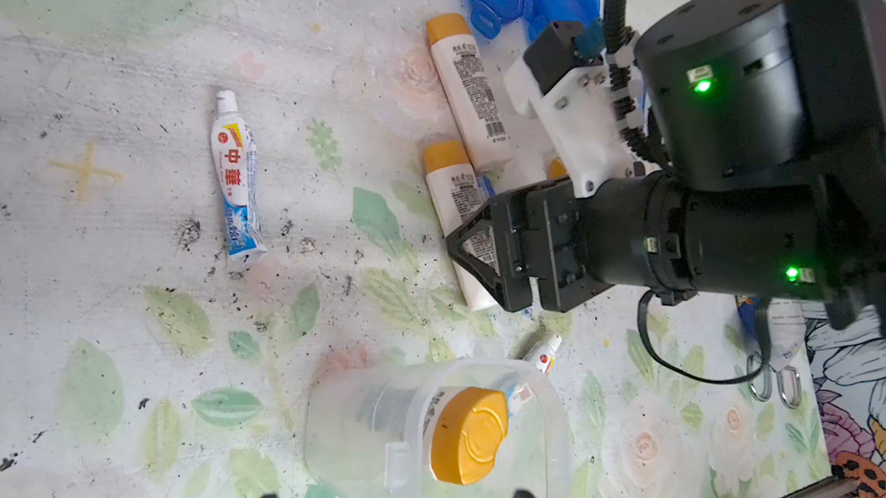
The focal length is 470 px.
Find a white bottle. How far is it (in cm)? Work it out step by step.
Pixel: (454, 51)
Endpoints: (442, 15), (494, 169)
Size in pixels = sqrt((494 - 442)^2 + (169 - 15)^2) = 163 px
Physical size: about 12.2 cm
Distance from the camera = focal length * physical size / size in pixels = 470 * 12.2 / 163 = 35.2 cm
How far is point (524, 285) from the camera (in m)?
0.277
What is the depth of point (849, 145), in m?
0.159
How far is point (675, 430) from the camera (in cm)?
44.8
